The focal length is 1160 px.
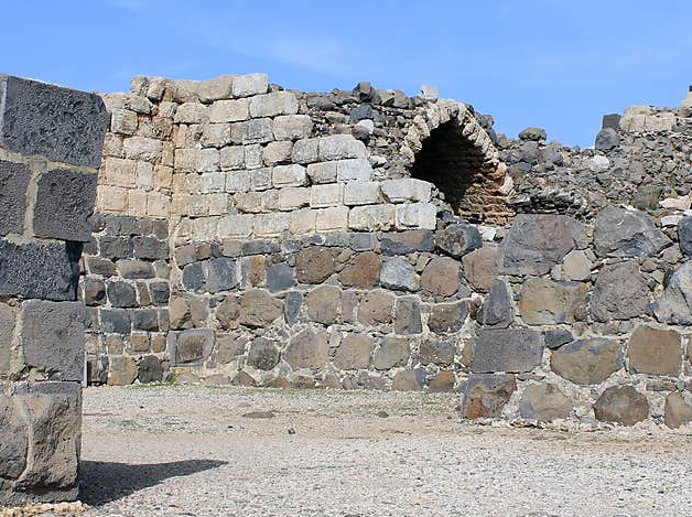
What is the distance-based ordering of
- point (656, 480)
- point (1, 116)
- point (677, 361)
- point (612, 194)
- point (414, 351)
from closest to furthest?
point (1, 116) → point (656, 480) → point (677, 361) → point (414, 351) → point (612, 194)

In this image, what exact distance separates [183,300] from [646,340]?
681cm

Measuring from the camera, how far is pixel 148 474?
6012 millimetres

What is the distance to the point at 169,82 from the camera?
13.3m

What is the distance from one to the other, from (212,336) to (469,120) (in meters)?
4.70

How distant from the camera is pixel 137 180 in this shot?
12.9 metres

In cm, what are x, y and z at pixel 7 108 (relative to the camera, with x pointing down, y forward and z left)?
(-61, 480, 139)

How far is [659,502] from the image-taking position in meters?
5.16

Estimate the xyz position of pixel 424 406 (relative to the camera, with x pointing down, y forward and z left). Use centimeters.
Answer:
(125, 984, -67)

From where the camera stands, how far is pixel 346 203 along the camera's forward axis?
1209cm

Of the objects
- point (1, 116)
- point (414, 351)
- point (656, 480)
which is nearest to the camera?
point (1, 116)

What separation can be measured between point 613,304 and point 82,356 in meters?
3.91

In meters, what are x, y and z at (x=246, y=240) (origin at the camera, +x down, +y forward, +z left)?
(-0.19, 12.78, 1.09)

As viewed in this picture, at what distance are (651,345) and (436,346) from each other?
393 cm

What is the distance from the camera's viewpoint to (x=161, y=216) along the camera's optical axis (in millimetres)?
13155

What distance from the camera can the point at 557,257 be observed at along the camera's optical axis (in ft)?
26.0

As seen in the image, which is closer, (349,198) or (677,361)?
(677,361)

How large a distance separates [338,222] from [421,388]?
6.55ft

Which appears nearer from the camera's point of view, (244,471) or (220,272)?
(244,471)

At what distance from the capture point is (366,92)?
13.6 meters

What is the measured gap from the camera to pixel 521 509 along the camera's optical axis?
16.4 ft

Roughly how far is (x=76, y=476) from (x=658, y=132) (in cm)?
1512

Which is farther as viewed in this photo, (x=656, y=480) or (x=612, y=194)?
(x=612, y=194)
